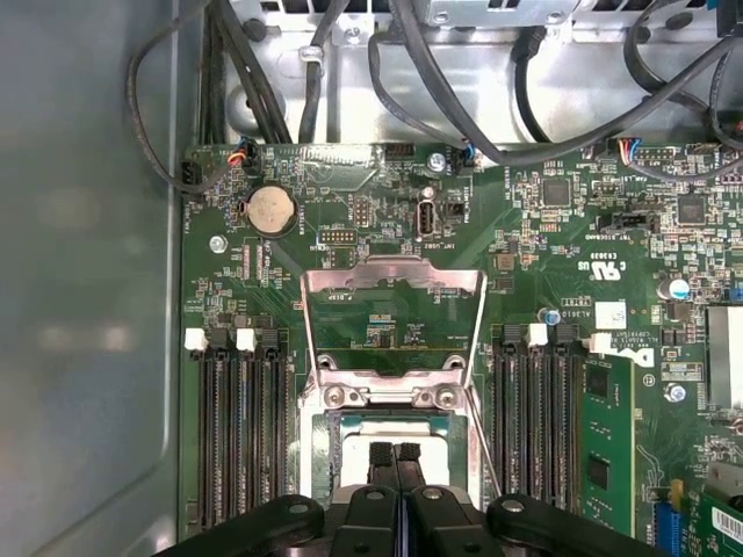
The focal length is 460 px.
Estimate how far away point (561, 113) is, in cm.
21.3
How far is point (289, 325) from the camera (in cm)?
19.8
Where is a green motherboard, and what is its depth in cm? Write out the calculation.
Position in the image: (605, 263)
Endpoints: (186, 345), (708, 351)
Size in the image = sqrt((708 - 186)^2 + (351 - 345)^2) = 522 px
Physical size: about 21.6 cm
Distance = focal length * physical size / size in the image = 460 * 21.6 / 522 = 19.0 cm
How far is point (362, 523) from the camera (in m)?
0.098
